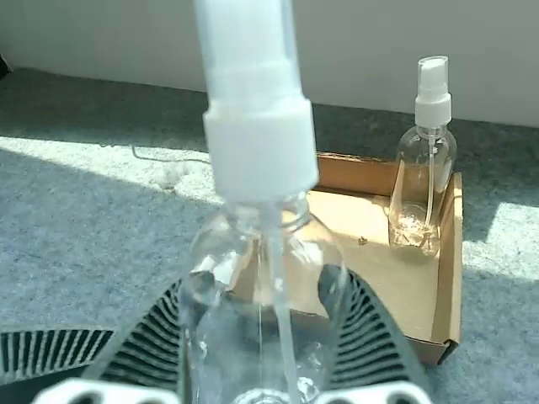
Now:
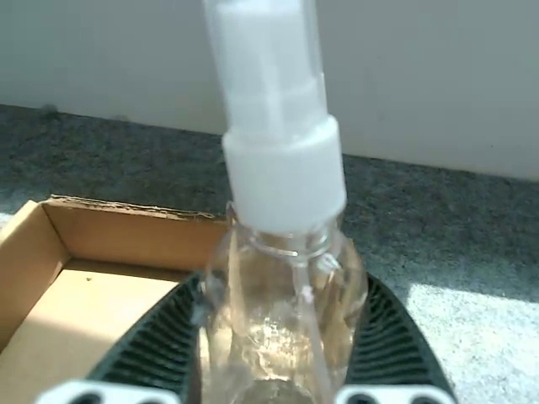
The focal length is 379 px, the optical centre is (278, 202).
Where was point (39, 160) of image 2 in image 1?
hidden
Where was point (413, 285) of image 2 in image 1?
[501, 203]
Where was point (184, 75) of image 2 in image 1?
[348, 71]
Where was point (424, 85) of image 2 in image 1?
[521, 71]
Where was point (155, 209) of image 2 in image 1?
[349, 156]
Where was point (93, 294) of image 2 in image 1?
[314, 201]
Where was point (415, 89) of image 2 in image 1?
[514, 74]
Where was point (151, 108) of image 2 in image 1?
[323, 93]
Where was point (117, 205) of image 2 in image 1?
[329, 154]
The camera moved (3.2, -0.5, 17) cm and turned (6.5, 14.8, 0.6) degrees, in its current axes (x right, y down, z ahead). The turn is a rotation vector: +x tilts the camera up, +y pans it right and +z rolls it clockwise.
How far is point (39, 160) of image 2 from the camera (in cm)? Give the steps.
Same point in image 1: hidden, so can't triangulate
Depth by eye ~ 26.9 cm
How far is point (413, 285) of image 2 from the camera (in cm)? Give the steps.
Same point in image 1: (501, 203)
Lens distortion: small
Without the rotation = (501, 203) rotated by (-6.5, -14.8, -0.6) degrees = (385, 242)
Disparity in y = 242 - 285 = -43 px
Pixels from centre = 242 - 202 = 40 px
Depth = (focal length * move down - pixels from centre * move ahead) / disparity = (379 * (-0.5) - 40 * 17) / (-43) = (-189.5 - 680) / (-43) = -869.5 / (-43) = 20.2 cm
